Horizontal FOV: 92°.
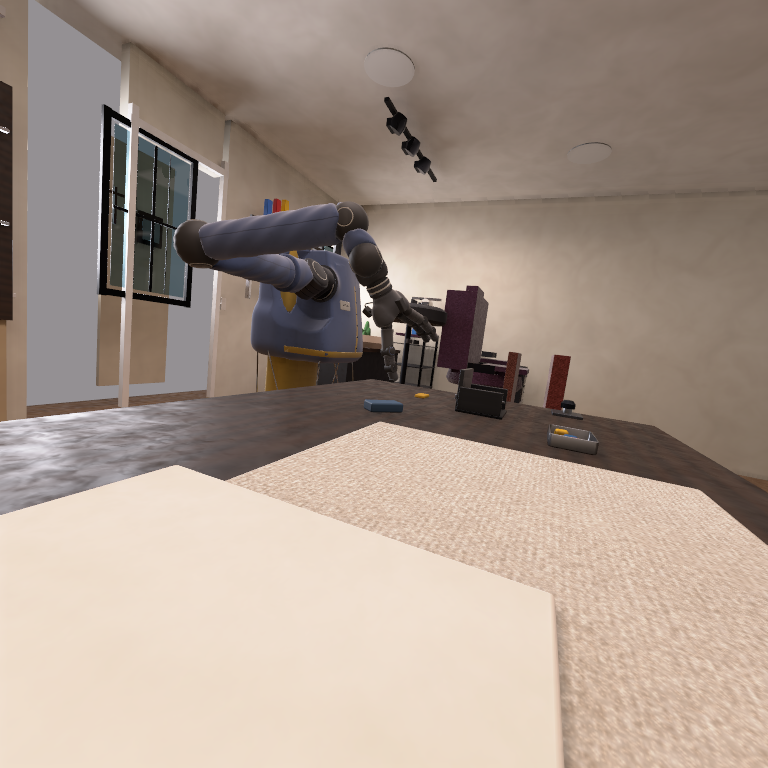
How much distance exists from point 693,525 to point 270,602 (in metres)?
0.45

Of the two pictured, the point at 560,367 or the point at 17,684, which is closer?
the point at 17,684

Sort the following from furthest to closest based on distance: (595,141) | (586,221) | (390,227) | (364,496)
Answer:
(390,227)
(586,221)
(595,141)
(364,496)

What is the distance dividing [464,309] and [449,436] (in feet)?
8.05

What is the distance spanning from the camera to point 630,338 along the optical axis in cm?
411.2

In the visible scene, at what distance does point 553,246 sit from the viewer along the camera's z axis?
171.70 inches

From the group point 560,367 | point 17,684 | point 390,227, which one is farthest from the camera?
point 390,227

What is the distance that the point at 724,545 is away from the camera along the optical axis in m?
0.36

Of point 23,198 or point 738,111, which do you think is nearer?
point 23,198

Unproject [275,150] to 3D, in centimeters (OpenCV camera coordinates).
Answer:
(-118.3, -254.6, 398.3)

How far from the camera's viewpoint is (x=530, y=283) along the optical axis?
176.58 inches

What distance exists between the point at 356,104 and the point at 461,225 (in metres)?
2.15

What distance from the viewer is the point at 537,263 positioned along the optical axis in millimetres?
4441

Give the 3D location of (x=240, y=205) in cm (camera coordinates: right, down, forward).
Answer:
(-146.7, -182.5, 373.4)

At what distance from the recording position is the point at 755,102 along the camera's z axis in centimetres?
249.8

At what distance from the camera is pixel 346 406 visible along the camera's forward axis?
91.5cm

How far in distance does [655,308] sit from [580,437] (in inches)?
164.31

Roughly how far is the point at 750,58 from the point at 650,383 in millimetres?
2816

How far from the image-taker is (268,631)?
183 millimetres

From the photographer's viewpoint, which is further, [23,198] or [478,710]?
[23,198]

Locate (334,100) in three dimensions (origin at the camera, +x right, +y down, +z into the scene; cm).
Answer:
(-40.8, -233.9, 301.3)

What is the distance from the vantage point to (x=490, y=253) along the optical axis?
183.01 inches

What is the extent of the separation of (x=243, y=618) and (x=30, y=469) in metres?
0.35
